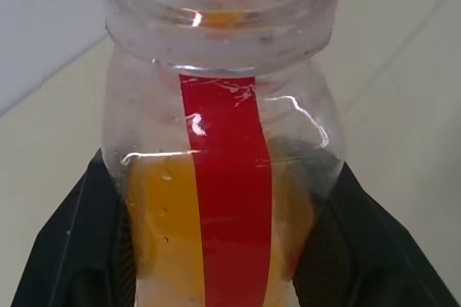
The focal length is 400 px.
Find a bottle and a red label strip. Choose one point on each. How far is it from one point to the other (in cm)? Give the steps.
Bottle: at (223, 142), depth ≈ 6.2 cm
Red label strip: at (232, 162), depth ≈ 5.9 cm
Difference across the image ≈ 0.3 cm
Depth difference = 6.2 - 5.9 = 0.3 cm
Straight-line distance = sqrt(difference across the image^2 + depth difference^2) = sqrt(0.3^2 + 0.3^2) = 0.4 cm
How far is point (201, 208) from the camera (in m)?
0.061
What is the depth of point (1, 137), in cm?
43.5
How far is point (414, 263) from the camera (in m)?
0.063
